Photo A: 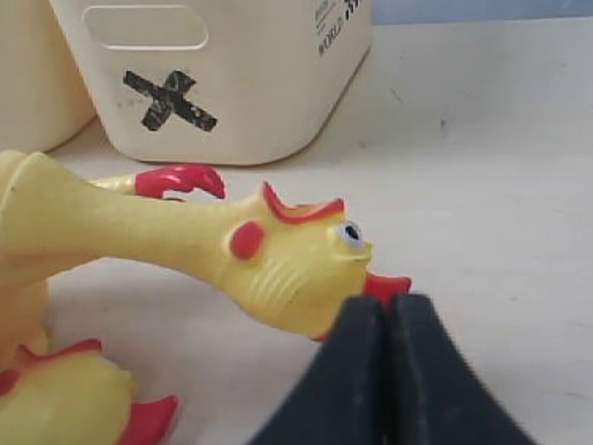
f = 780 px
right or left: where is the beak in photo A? left
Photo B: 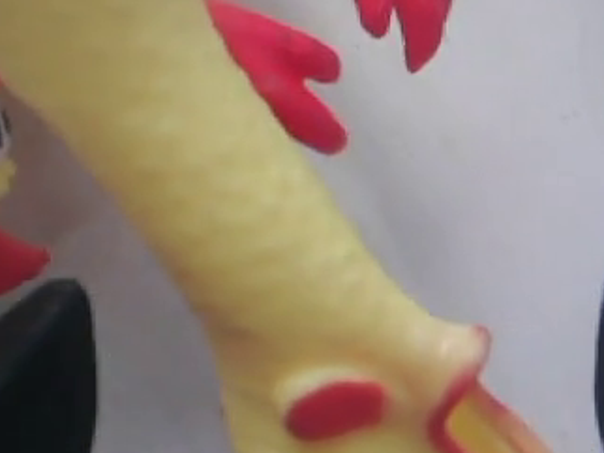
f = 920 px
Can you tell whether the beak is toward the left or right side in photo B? right
